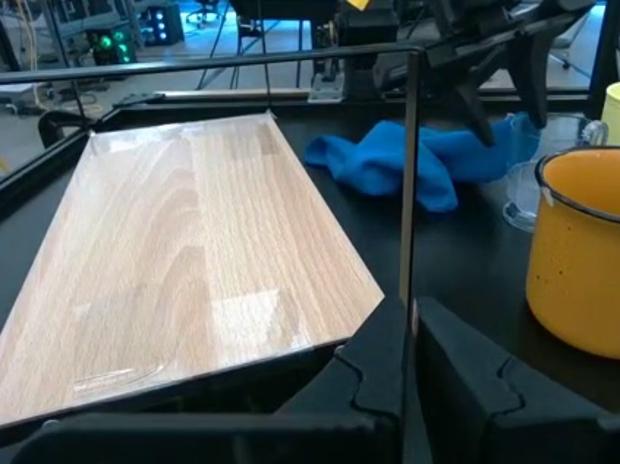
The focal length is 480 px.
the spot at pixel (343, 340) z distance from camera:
24.6 centimeters
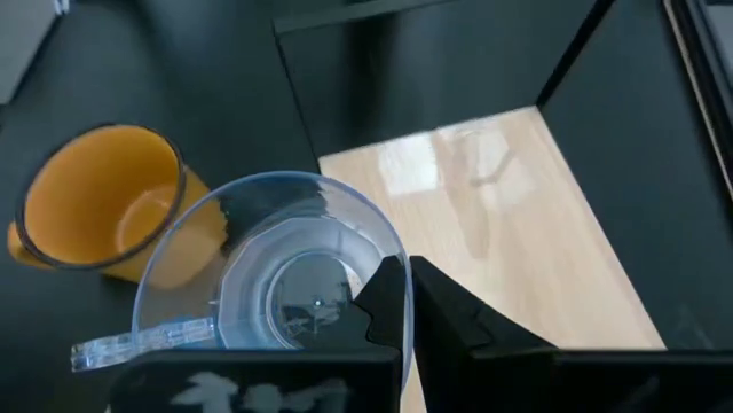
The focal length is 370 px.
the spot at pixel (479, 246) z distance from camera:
27.9 centimeters
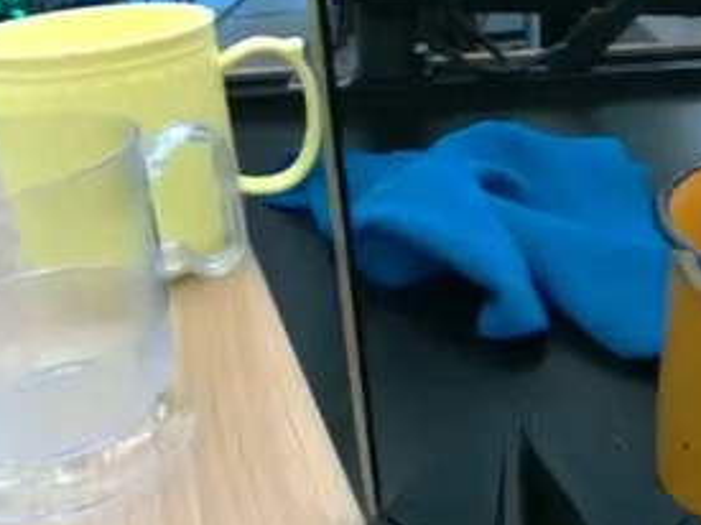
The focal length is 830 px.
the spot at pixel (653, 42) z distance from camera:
80.7 centimeters
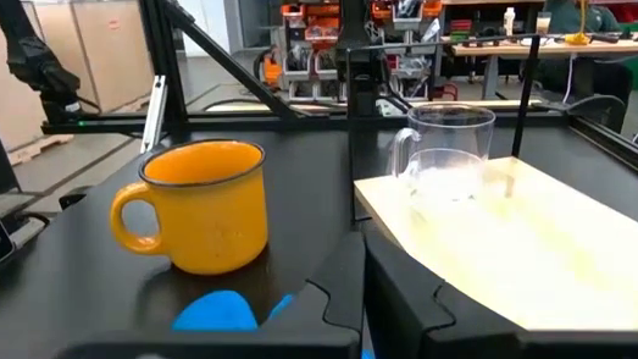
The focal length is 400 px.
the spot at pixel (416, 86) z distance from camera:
235.2 centimeters
